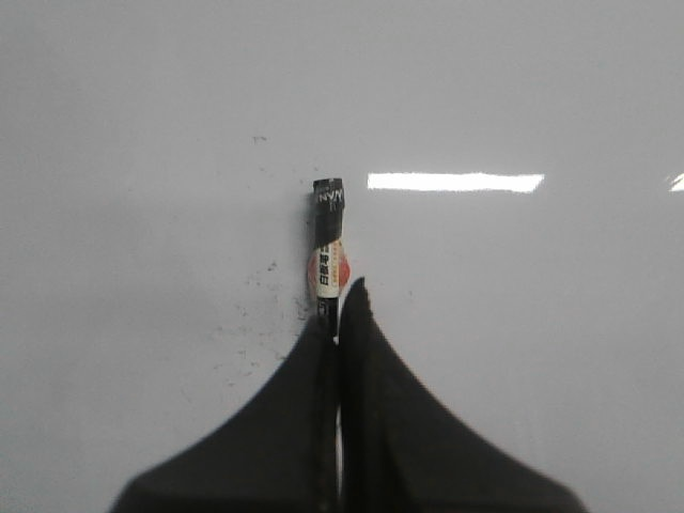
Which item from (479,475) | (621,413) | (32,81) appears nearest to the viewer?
(479,475)

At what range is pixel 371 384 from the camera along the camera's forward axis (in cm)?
8.9

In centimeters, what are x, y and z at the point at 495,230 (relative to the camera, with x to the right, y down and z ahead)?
(10.9, -0.2, 37.6)

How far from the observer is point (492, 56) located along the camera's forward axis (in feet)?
1.196

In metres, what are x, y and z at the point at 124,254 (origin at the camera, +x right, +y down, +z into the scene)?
(-0.154, 0.016, 0.372)

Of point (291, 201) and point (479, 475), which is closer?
point (479, 475)

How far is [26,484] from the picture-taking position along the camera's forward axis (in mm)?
385

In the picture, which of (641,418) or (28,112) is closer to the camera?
(28,112)

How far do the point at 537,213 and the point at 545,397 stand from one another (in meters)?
0.135

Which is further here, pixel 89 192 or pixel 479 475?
pixel 89 192

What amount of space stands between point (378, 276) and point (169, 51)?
8.36 inches

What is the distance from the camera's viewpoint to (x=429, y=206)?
14.71 inches

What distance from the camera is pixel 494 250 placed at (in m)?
0.377

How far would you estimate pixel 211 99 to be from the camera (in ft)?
1.194

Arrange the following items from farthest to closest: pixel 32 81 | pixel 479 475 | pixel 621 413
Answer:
pixel 621 413 > pixel 32 81 > pixel 479 475

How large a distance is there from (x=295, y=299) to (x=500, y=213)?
0.523 ft

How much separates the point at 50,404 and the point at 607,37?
1.541 feet

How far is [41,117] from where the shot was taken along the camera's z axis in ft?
1.190

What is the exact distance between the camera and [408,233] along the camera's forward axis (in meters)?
0.375

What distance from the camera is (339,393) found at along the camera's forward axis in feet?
0.356

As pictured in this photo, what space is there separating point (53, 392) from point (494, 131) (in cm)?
36.5

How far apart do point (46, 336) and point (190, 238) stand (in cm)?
12.4

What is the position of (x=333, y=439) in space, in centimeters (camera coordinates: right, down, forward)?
(-0.1, 3.1, 7.8)
